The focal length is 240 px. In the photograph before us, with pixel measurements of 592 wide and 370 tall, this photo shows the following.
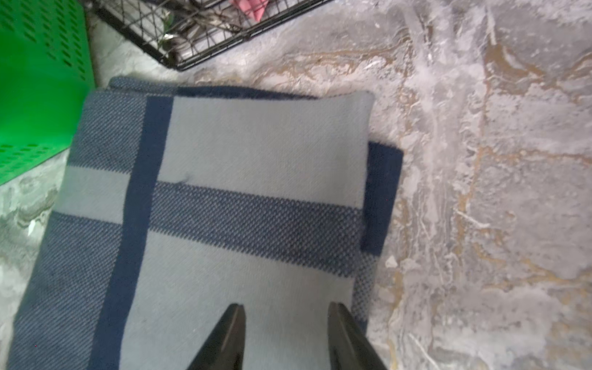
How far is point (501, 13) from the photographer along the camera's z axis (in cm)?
14.1

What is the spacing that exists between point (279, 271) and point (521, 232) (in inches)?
4.92

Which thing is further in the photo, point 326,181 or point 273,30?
point 273,30

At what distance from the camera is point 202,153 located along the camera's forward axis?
156 mm

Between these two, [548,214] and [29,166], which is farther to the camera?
[29,166]

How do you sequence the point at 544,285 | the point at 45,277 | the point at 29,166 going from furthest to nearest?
the point at 29,166 > the point at 45,277 > the point at 544,285

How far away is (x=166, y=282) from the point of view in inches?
5.79

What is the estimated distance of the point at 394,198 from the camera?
0.137 meters

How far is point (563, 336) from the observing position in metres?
0.117

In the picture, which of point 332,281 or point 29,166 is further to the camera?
point 29,166

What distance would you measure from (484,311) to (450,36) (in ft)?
0.471

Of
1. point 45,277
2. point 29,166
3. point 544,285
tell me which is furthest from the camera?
point 29,166

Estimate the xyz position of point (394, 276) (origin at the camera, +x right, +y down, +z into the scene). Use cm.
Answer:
(5.4, 4.7, 13.7)

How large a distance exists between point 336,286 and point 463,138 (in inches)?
4.08

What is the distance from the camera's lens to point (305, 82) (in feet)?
0.541

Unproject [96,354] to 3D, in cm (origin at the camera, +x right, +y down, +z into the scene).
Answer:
(-12.4, 9.8, 15.1)

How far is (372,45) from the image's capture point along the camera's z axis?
15.7 centimetres

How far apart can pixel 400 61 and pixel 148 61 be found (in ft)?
0.647

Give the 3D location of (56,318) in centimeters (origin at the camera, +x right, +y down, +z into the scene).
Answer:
(-15.8, 8.2, 16.0)

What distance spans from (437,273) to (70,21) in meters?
0.315

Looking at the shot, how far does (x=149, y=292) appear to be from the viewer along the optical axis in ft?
0.488

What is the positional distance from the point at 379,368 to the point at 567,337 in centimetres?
11.8

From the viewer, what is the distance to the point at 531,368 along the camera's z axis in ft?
0.387
